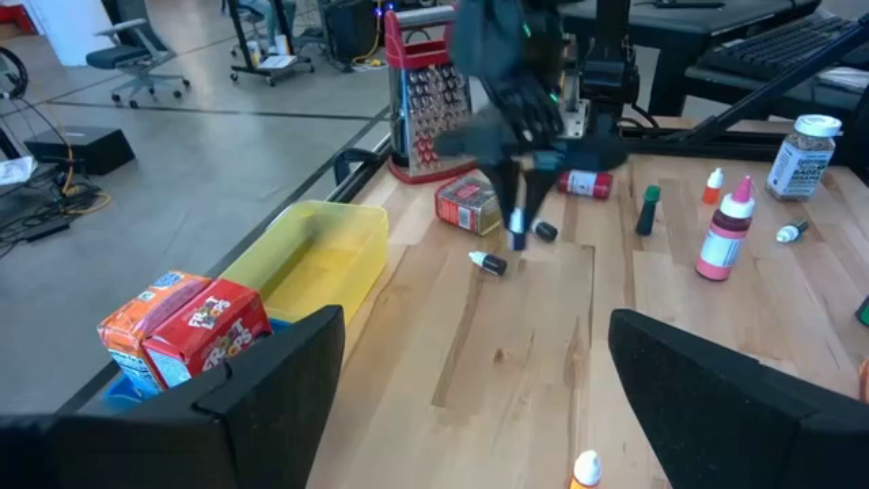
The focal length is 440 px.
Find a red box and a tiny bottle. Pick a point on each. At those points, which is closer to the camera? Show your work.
Red box: at (215, 326), depth ≈ 30.6 cm
Tiny bottle: at (731, 218), depth ≈ 39.1 cm
Comparison: 30.6 < 39.1
Answer: red box
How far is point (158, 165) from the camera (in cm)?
242.3
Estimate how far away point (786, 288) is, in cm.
40.8
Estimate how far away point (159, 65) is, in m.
3.287
